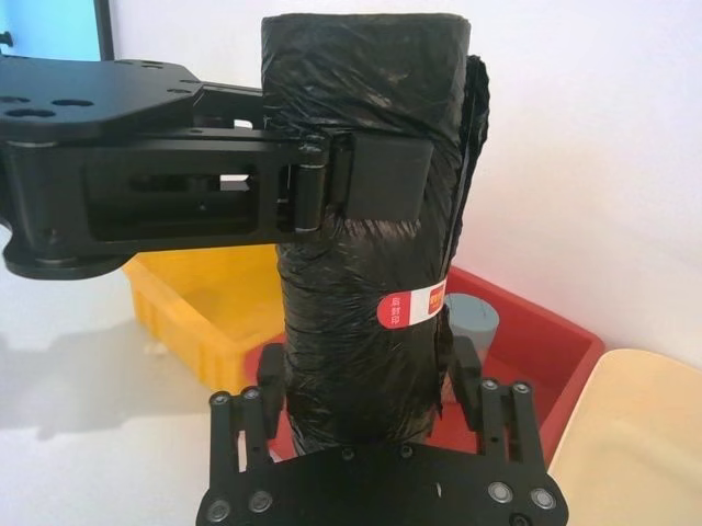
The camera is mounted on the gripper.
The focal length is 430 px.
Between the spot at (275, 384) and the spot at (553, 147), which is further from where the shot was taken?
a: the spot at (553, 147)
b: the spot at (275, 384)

a: the spot at (553, 147)

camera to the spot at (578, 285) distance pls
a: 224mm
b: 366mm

b: 366mm

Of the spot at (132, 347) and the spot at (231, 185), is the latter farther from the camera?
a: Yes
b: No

b: No

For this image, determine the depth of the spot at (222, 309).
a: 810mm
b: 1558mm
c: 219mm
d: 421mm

d: 421mm

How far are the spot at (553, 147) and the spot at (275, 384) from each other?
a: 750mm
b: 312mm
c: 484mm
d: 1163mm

b: 312mm

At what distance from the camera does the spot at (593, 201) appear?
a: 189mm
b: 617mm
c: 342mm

c: 342mm

